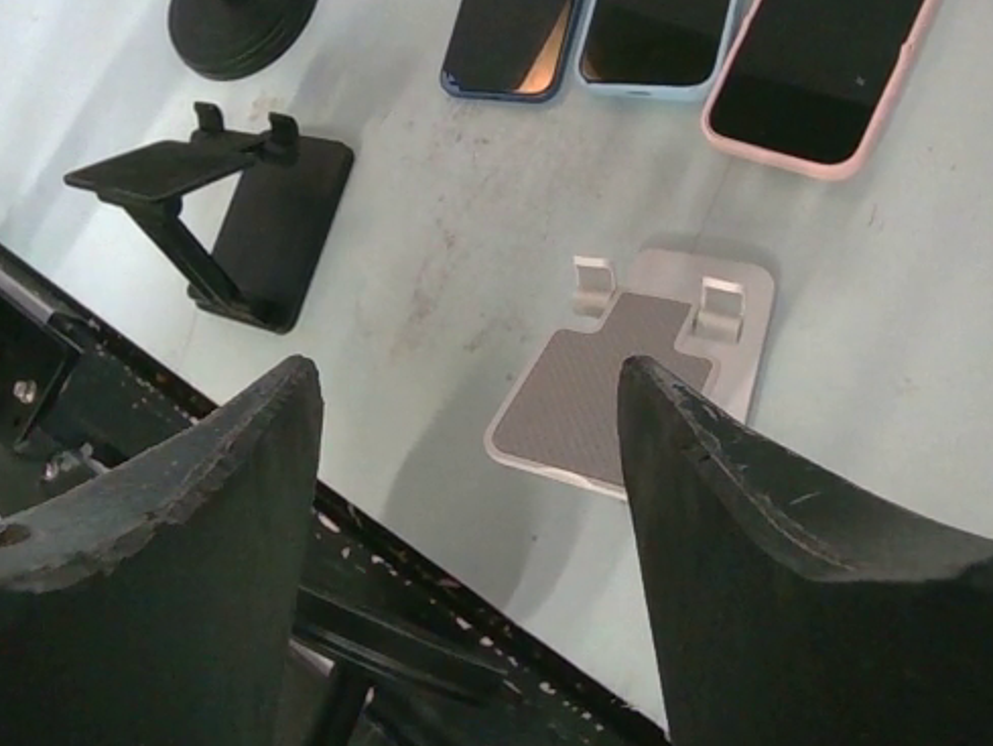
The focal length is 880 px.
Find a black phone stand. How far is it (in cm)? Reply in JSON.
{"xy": [250, 275], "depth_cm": 50.1}
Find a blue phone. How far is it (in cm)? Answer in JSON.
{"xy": [518, 9], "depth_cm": 47.9}
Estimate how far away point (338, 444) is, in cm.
45.6
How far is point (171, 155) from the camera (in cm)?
43.8
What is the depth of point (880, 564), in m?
0.063
